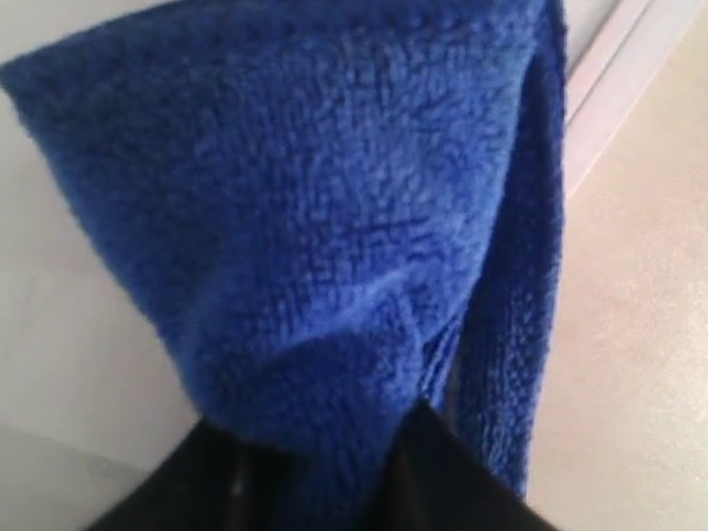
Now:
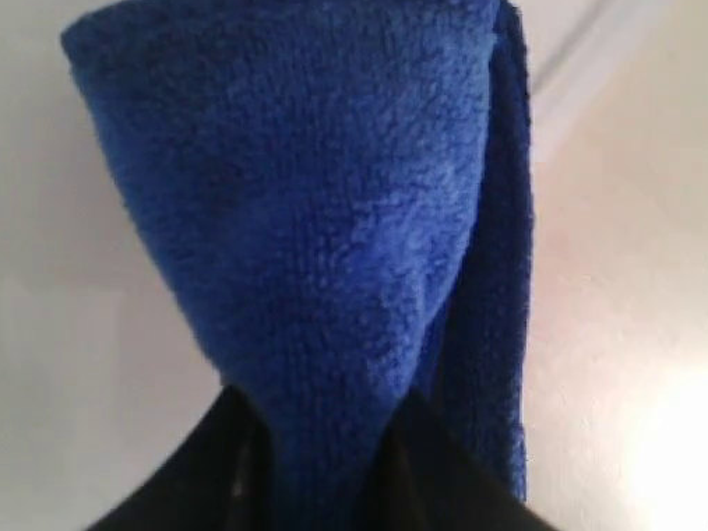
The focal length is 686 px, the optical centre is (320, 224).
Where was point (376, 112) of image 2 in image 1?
moved
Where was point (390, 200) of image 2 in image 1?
moved
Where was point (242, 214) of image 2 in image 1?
moved
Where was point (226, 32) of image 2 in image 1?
moved
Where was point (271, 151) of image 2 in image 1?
moved
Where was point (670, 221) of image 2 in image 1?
out of view
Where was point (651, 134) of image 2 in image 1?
out of view
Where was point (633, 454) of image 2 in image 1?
out of view
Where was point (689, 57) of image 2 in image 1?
out of view
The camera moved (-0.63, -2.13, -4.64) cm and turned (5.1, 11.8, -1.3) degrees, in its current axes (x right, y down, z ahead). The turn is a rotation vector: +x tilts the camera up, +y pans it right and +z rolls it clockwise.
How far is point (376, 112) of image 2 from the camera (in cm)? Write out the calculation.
Same point in image 1: it moved, so can't triangulate
Estimated depth ≈ 9.1 cm
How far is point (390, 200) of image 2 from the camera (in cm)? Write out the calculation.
Same point in image 1: it moved, so can't triangulate
Estimated depth ≈ 9.1 cm
